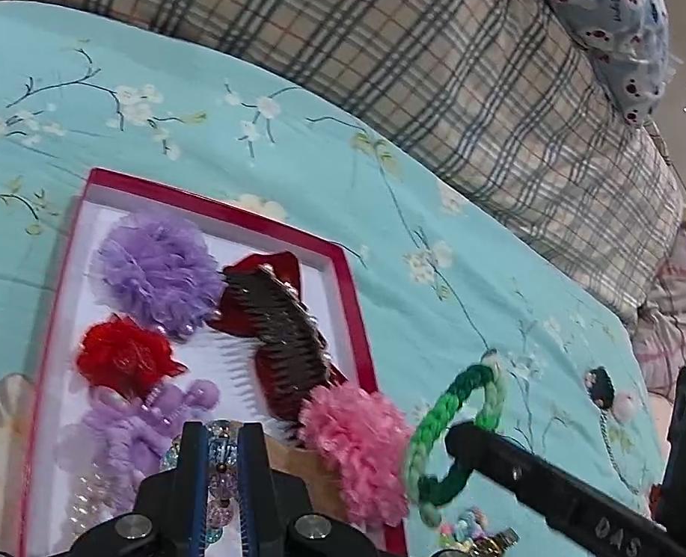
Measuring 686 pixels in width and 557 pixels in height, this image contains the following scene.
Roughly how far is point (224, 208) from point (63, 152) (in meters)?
0.129

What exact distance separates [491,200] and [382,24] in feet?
1.019

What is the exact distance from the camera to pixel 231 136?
15.67 inches

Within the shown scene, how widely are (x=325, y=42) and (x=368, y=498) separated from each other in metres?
0.444

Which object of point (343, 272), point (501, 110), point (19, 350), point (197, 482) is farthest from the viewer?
point (501, 110)

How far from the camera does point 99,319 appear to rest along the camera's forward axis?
238 millimetres

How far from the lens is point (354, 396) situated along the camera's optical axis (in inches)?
10.39

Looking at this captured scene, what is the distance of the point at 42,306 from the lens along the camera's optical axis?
8.61 inches

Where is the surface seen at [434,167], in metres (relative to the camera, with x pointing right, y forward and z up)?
(0.127, 0.601, 0.148)

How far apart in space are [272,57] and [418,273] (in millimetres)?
281

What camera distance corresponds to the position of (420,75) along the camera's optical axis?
505 mm

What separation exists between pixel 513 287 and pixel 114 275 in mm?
501

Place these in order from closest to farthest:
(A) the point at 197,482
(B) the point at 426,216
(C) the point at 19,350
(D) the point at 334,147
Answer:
(A) the point at 197,482 < (C) the point at 19,350 < (D) the point at 334,147 < (B) the point at 426,216

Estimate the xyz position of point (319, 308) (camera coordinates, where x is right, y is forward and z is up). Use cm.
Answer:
(-1.9, 36.6, -2.4)

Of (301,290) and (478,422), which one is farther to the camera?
(301,290)

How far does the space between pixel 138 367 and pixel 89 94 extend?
0.834 ft

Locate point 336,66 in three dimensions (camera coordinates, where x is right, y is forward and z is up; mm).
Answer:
(4, 487, 239)

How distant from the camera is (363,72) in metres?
0.496

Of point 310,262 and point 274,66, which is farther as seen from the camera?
point 274,66

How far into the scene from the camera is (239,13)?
0.423 m

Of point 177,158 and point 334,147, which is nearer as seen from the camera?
point 177,158

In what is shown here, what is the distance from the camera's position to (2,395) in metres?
0.175

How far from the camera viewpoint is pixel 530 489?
0.166m
